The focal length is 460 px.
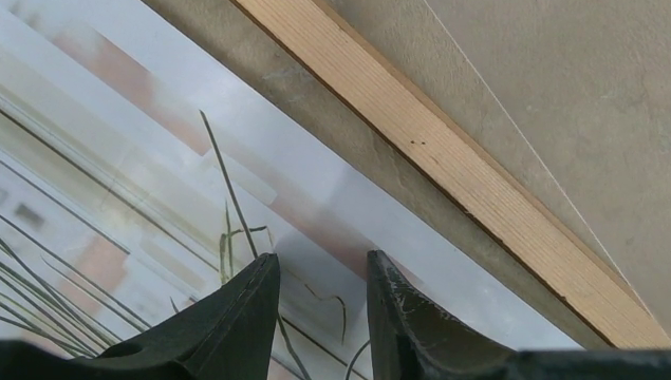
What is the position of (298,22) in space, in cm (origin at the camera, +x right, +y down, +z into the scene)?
(-1.2, -5.5, 14.7)

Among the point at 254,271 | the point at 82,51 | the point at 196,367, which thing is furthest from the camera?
the point at 82,51

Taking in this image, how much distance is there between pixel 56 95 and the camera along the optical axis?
5.81 inches

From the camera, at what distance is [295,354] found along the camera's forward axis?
6.27 inches

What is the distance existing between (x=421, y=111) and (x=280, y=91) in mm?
47

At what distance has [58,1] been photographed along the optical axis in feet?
0.473

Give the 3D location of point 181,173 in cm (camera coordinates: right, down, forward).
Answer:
(-5.1, -0.5, 15.1)

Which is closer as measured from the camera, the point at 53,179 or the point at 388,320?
the point at 388,320

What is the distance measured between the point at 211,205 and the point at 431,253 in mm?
76

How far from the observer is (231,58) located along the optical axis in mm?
150

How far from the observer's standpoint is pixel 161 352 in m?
0.071

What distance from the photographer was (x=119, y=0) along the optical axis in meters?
0.144

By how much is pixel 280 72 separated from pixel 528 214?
0.321 ft

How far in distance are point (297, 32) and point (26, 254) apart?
11.7cm

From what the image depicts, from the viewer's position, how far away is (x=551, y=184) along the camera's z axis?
156 mm

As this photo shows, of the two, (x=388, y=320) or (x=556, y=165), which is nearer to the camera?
(x=388, y=320)

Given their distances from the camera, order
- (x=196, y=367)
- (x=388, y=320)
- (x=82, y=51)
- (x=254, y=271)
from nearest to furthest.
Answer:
(x=196, y=367) < (x=388, y=320) < (x=254, y=271) < (x=82, y=51)

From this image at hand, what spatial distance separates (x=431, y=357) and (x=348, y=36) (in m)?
0.111

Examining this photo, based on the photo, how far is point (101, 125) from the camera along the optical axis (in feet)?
0.489

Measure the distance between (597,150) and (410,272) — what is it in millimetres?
78

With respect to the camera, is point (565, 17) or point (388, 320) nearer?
point (388, 320)

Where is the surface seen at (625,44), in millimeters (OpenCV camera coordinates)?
(99, -49, 150)

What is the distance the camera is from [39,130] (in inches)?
5.86
